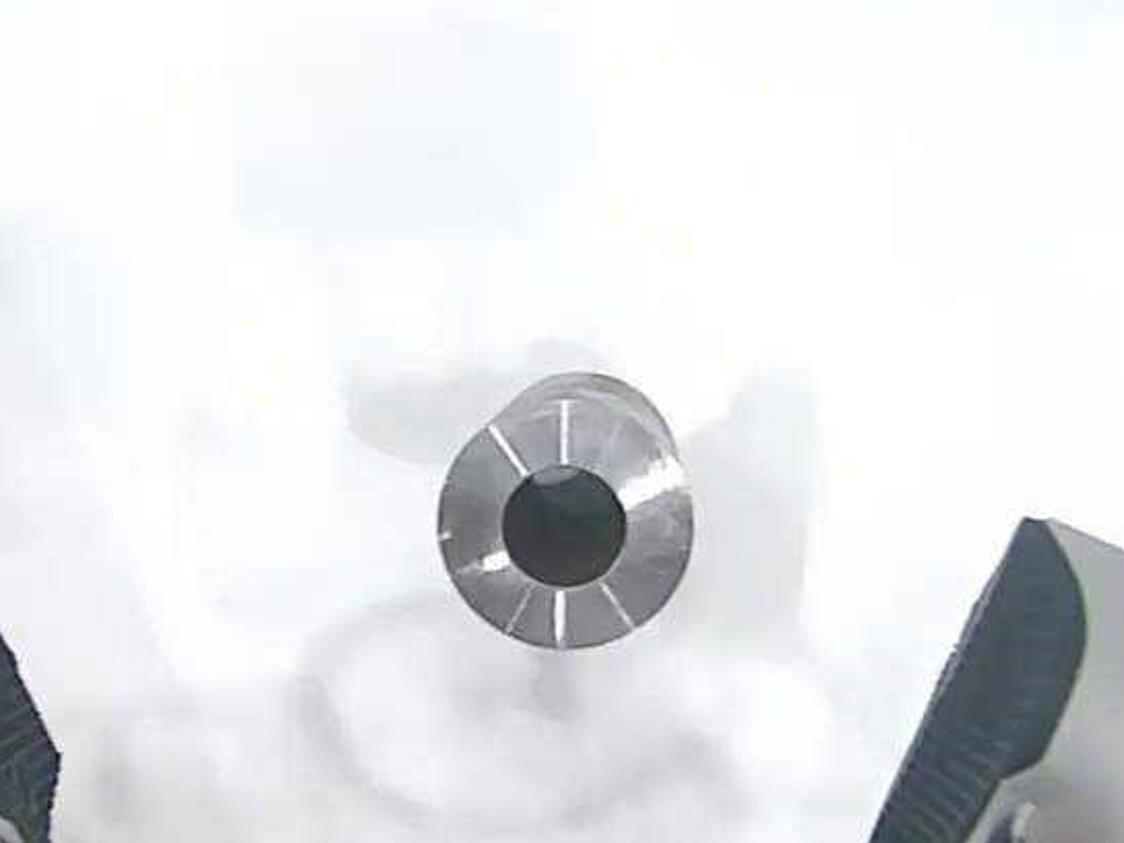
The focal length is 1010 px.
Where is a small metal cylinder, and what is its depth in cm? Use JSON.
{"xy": [565, 540], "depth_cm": 14.3}
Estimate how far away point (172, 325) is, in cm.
19.9
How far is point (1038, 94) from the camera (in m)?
0.175
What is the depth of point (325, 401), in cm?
20.0
